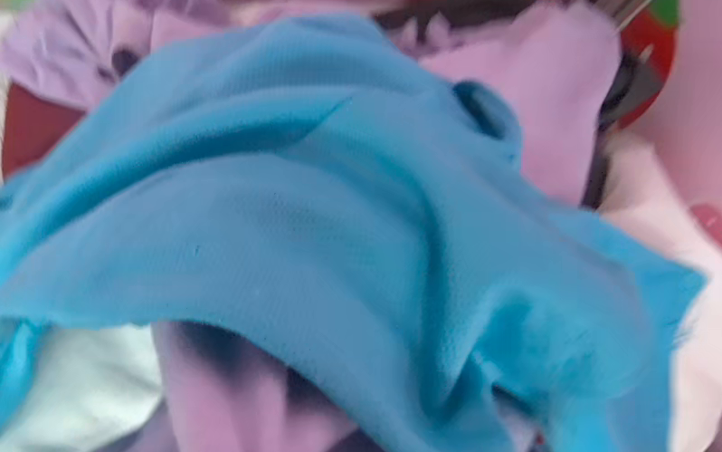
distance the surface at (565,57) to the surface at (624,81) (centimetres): 5
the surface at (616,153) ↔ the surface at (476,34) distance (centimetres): 12
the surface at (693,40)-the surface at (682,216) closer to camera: surface at (682,216)
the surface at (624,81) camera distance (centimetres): 45
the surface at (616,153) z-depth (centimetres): 44
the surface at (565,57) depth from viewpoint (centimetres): 42
